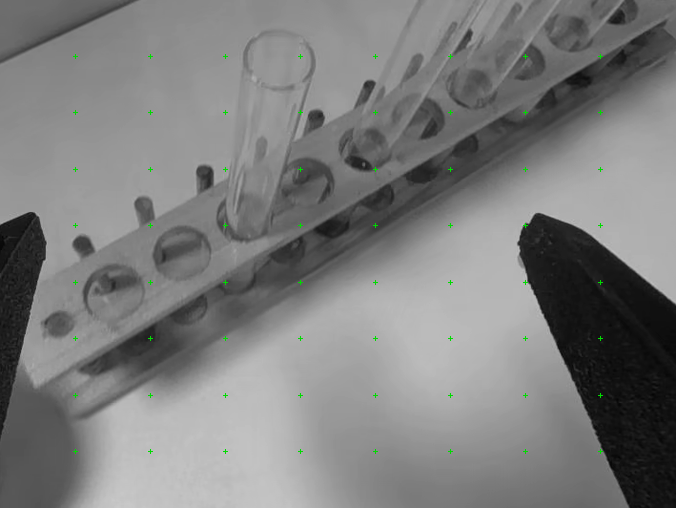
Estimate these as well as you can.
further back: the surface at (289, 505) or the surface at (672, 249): the surface at (672, 249)
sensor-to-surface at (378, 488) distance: 0.298 m
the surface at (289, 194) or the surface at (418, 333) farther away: the surface at (418, 333)
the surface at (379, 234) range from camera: 0.344 m
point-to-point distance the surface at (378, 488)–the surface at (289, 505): 0.043 m
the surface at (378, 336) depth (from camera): 0.327 m
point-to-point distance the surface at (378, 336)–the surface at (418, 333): 0.021 m
